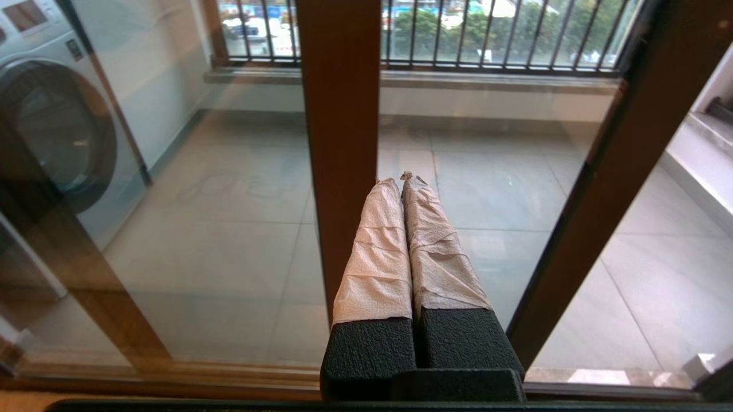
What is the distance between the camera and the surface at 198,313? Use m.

0.753 m

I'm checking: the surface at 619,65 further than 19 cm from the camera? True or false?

True

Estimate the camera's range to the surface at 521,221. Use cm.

64.0 cm

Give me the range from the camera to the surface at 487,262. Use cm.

71.3 cm

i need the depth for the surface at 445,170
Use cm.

56.7 cm

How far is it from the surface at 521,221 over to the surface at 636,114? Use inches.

9.0 in

